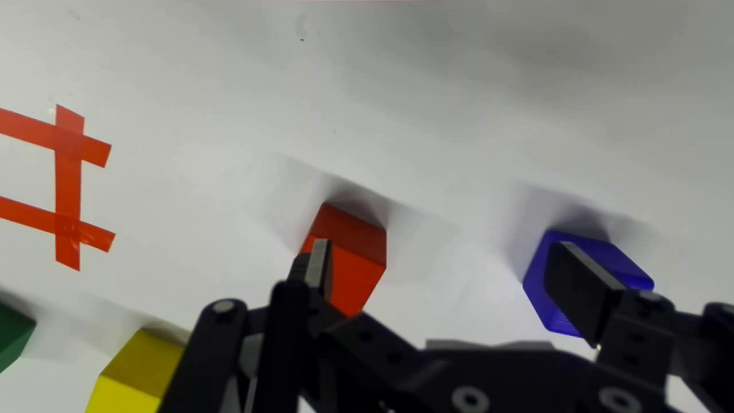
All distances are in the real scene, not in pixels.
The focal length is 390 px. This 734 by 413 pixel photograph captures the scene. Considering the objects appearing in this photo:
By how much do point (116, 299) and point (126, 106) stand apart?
0.515ft

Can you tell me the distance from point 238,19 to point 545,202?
0.737 ft

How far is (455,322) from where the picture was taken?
0.995 feet

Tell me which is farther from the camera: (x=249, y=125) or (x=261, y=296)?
(x=261, y=296)

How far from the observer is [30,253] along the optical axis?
0.299 m

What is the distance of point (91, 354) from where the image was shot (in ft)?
1.102

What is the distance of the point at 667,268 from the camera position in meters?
0.277

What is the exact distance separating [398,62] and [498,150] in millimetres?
84

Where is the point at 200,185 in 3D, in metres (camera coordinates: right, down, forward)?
(-0.110, -0.014, 0.271)

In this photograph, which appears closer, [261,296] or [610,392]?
[610,392]

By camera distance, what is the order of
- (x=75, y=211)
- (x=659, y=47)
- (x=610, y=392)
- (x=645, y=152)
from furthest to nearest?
(x=75, y=211)
(x=645, y=152)
(x=659, y=47)
(x=610, y=392)

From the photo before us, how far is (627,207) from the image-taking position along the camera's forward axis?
0.261 metres

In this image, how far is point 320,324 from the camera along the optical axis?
10.3 centimetres

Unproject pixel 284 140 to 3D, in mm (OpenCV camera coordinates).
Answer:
(-50, -43, 255)

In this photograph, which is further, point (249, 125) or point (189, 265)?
point (189, 265)

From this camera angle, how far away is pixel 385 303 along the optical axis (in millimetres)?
300

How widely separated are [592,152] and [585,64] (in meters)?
0.054

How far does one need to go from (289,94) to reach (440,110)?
3.71 inches

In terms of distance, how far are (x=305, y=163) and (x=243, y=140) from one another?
43mm

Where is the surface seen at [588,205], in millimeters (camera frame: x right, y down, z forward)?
(151, 0, 262)

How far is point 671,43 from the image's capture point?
0.222m

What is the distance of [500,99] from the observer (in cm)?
23.9

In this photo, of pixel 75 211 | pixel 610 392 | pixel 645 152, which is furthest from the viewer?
pixel 75 211
